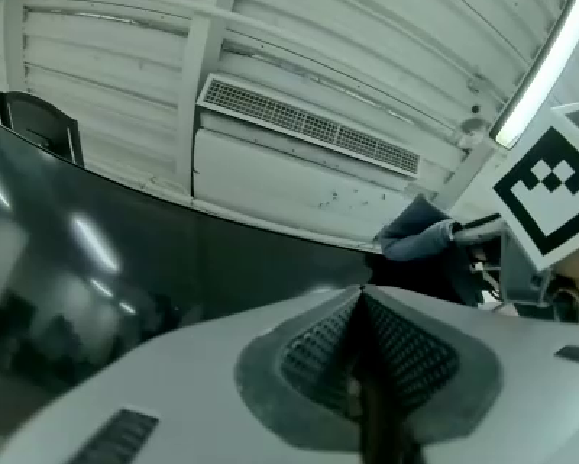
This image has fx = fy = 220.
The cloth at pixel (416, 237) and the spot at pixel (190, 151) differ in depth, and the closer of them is the cloth at pixel (416, 237).
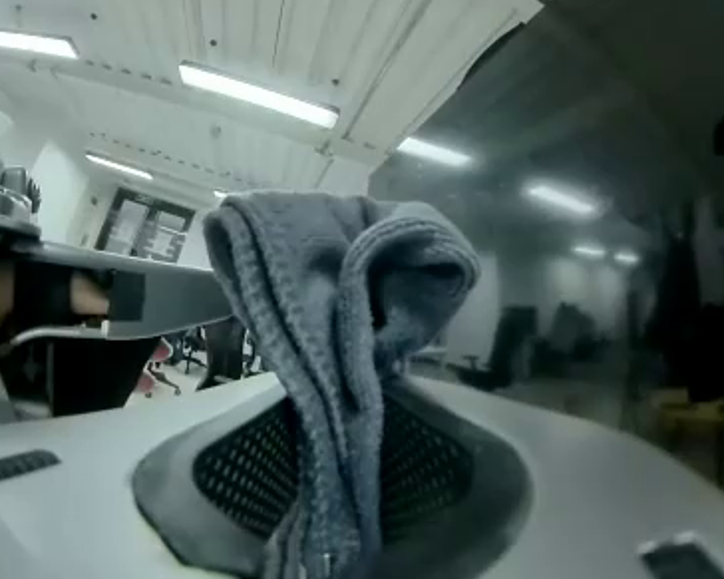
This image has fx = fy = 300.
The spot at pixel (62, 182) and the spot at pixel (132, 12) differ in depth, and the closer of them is the spot at pixel (132, 12).
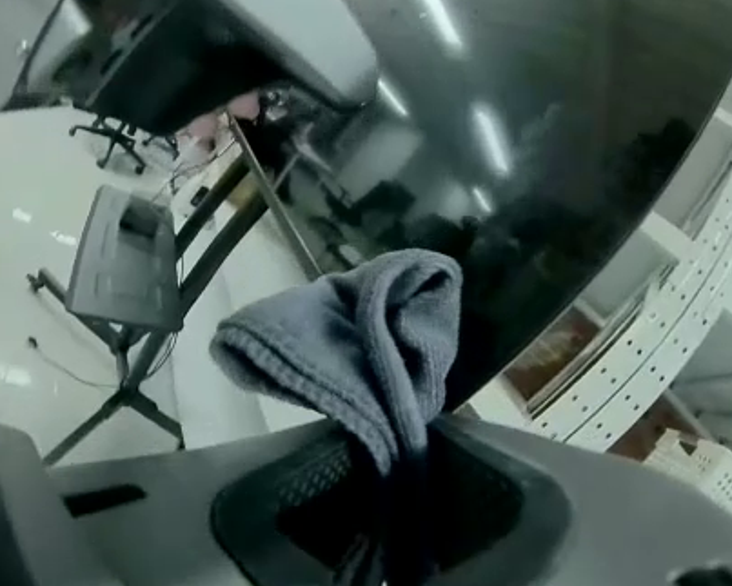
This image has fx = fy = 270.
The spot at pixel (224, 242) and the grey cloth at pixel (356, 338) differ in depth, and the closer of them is the grey cloth at pixel (356, 338).
